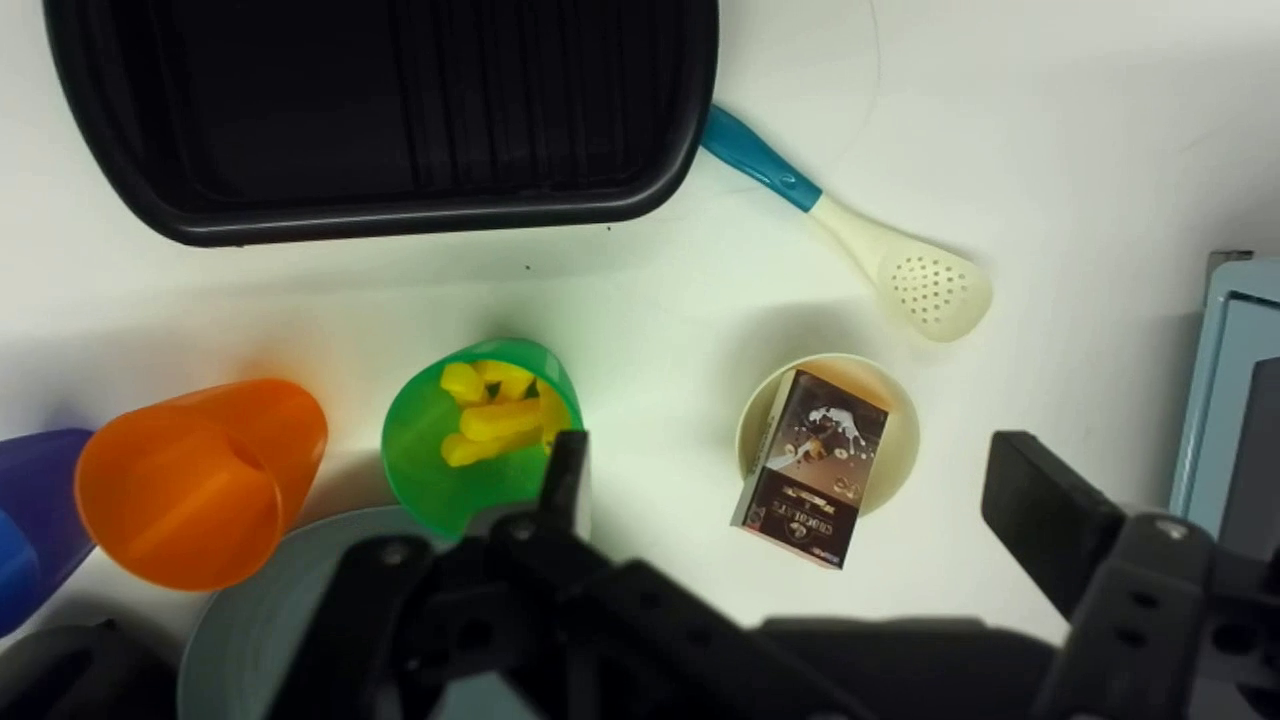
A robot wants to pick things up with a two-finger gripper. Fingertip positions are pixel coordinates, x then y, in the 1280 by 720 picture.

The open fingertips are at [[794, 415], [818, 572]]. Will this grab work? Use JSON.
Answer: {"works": false, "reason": "slips"}

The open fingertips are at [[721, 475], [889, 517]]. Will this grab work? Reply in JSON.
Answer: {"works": true}

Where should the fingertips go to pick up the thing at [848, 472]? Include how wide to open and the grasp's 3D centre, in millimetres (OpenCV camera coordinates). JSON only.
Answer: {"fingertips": [[731, 439], [921, 484]], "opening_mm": 88, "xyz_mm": [81, 44, 319]}

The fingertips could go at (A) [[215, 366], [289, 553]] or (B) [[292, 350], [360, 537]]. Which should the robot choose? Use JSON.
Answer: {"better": "A", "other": "slips"}

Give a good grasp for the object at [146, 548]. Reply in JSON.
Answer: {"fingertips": [[131, 394], [294, 545]]}

